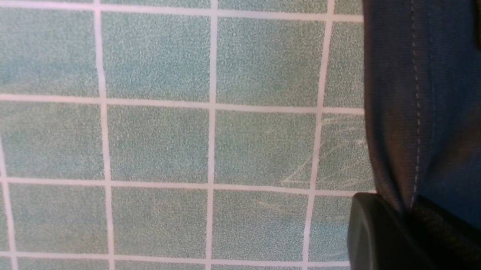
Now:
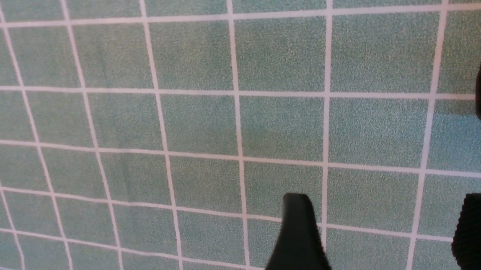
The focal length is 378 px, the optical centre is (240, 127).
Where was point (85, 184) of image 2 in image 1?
out of view
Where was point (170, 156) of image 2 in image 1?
out of view
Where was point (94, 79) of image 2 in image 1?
out of view
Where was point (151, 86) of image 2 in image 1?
out of view
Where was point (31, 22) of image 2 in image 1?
out of view
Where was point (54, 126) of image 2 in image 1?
out of view
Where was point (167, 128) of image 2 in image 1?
out of view
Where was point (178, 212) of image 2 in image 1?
out of view
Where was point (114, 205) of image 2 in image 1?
out of view
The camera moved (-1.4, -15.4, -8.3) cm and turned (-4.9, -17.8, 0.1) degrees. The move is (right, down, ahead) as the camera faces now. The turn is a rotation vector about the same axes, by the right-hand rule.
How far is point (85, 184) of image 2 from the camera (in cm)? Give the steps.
Same point in image 1: out of view, so can't triangulate
Estimated depth: about 25.8 cm
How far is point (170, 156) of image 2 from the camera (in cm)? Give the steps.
Same point in image 1: out of view, so can't triangulate
Estimated depth: about 23.1 cm
